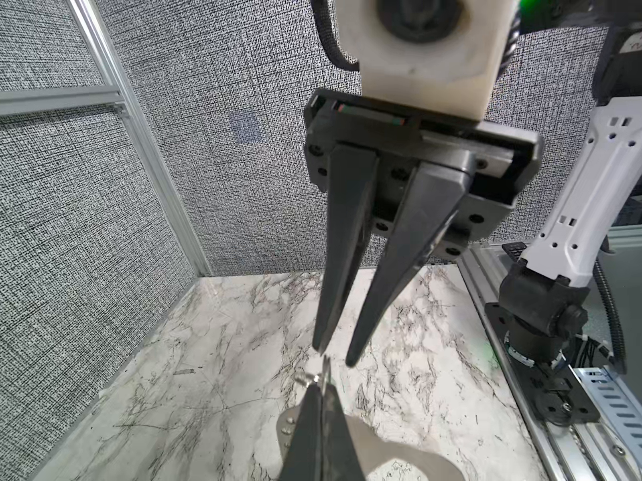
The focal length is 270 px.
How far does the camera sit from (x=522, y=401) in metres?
0.365

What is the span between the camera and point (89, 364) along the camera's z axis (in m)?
0.524

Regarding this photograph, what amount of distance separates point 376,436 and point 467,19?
42.5 cm

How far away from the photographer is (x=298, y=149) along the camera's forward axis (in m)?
0.639

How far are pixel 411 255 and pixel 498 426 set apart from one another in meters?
0.386

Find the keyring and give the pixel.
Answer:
[311,378]

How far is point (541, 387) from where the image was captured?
0.365 meters

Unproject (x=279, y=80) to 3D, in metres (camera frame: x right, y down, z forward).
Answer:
(-0.088, -0.316, 0.576)

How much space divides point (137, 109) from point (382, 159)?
752 millimetres

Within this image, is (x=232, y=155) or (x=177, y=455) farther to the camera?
(x=232, y=155)

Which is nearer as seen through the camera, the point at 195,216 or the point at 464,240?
the point at 464,240

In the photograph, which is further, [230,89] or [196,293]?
[196,293]

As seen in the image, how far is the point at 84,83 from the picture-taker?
22.04 inches

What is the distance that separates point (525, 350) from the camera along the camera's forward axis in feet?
1.299

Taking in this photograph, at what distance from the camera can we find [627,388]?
356mm

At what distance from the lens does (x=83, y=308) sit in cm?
52.9

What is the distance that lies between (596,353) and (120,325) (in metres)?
0.890

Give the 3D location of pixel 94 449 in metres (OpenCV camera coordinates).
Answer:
(-0.361, 0.312, 0.417)
